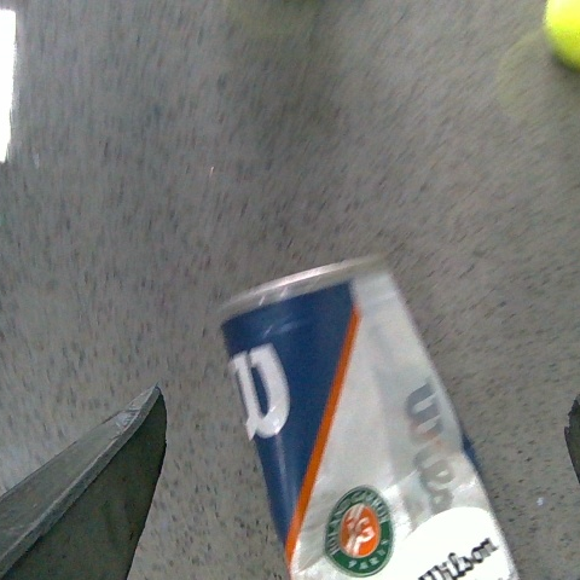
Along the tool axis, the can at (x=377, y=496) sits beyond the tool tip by 33 mm.
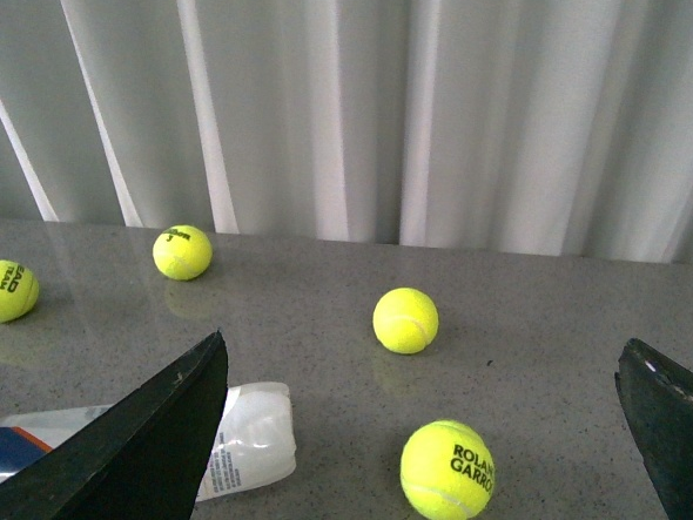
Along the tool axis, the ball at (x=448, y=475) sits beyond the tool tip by 117 mm.
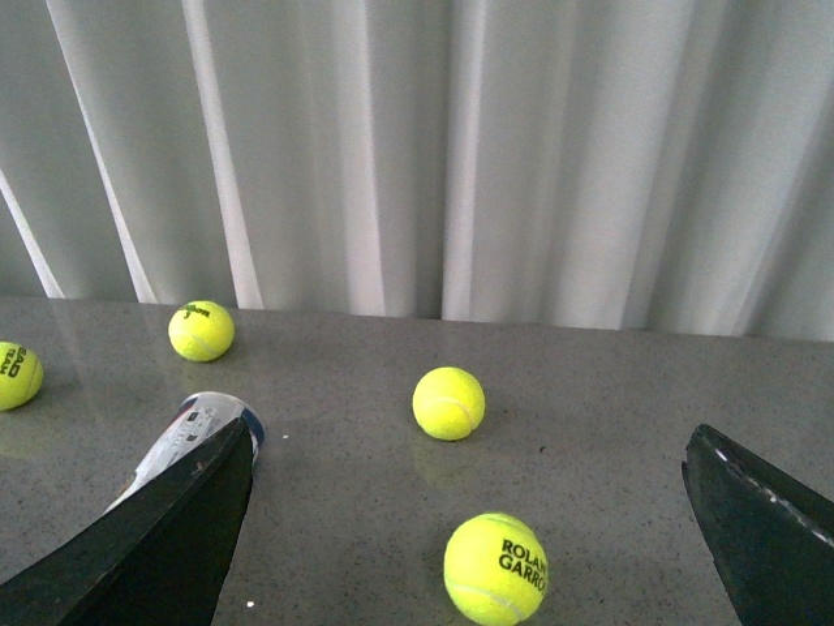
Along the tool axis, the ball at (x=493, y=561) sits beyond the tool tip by 126 mm.
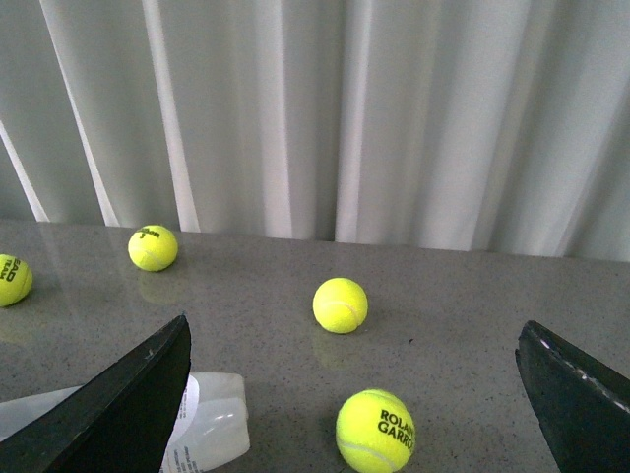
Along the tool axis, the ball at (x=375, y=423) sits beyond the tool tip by 125 mm.
